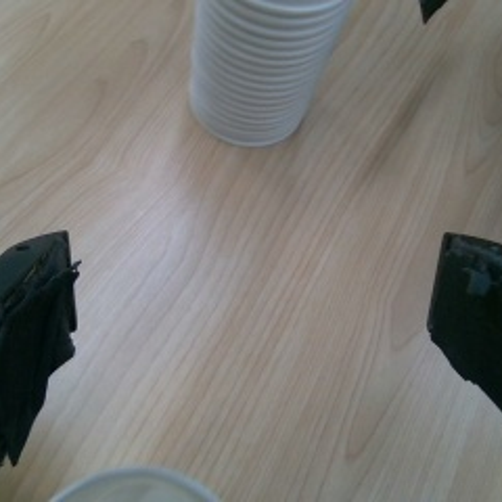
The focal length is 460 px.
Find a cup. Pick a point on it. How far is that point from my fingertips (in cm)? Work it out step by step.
Where the fingertips would meet: pixel (247, 259), depth ≈ 11.2 cm
Cup: pixel (264, 42), depth ≈ 20.3 cm
Forward = object depth - fingertip depth = 20.3 - 11.2 = 9.1 cm
Right of the fingertips ≈ 1.6 cm
Down from the fingertips ≈ -9.5 cm
Distance = √(forward² + right² + down²) = √(9.1² + 1.6² + (-9.5)²) = 13.3 cm
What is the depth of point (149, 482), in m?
0.198
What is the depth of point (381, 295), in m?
0.242
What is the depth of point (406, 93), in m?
0.301
